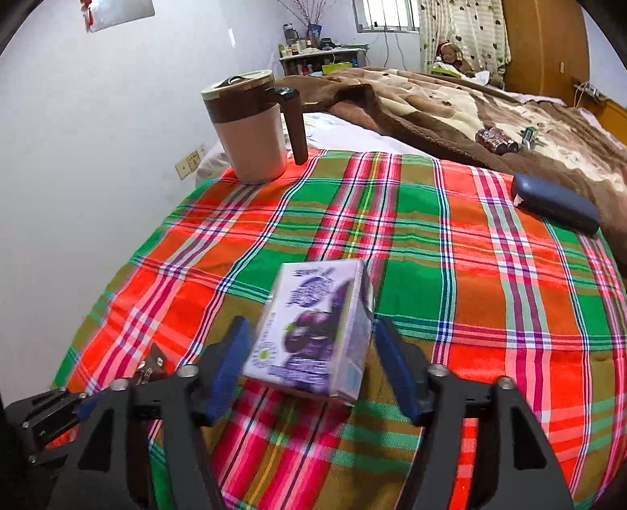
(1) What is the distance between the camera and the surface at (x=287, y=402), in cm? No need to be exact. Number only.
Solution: 12
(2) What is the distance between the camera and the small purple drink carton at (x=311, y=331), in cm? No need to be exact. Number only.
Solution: 11
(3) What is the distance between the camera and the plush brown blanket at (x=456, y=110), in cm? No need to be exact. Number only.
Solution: 60
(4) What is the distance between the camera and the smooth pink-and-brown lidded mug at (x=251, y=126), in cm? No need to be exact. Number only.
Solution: 24
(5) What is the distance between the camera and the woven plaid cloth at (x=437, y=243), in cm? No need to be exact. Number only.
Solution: 18
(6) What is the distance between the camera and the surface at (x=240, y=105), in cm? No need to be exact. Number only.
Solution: 22
